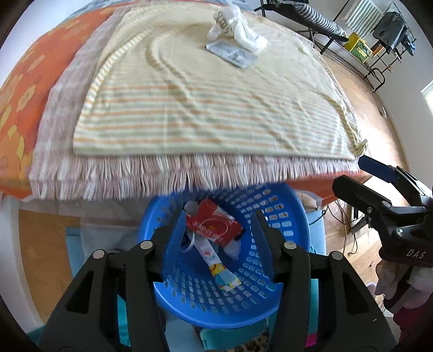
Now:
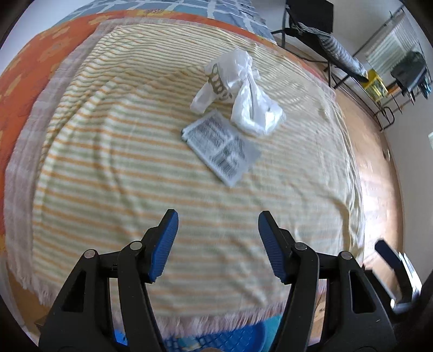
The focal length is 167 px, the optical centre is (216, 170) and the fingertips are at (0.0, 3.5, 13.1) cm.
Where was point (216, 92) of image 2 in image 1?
[222, 28]
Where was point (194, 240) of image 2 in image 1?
[226, 91]
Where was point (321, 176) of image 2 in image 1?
[308, 80]
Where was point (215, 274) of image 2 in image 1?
[245, 116]
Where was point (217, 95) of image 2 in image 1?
[223, 30]
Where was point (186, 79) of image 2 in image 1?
[199, 27]
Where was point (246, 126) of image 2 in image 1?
[244, 42]
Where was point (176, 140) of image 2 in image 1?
[202, 50]
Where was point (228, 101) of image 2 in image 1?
[229, 33]
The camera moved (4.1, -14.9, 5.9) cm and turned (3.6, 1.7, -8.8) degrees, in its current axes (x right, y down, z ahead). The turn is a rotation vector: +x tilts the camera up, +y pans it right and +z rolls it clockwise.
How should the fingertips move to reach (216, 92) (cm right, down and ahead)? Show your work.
Same point in image 1: (222, 28)
Lens distortion: too large to triangulate
Depth ≈ 17.1 cm
Right of the camera ≈ 0.0 cm
Down from the camera ≈ -8.6 cm
From the fingertips = (right, down, depth) - fingertips = (0.0, -8.6, 17.1) - (0.0, 3.5, 13.1) = (0.0, -12.1, 4.0) cm
Between the fingers? no
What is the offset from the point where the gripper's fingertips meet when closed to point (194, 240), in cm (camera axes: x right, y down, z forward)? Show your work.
Same point in image 1: (226, 91)
Lens distortion: too large to triangulate
Depth ≈ 14.3 cm
Right of the camera ≈ -2.0 cm
Down from the camera ≈ 6.4 cm
From the fingertips = (right, down, depth) - fingertips = (-2.0, 6.4, 14.3) - (0.0, 3.5, 13.1) = (-2.0, 2.9, 1.2) cm
Between the fingers? no
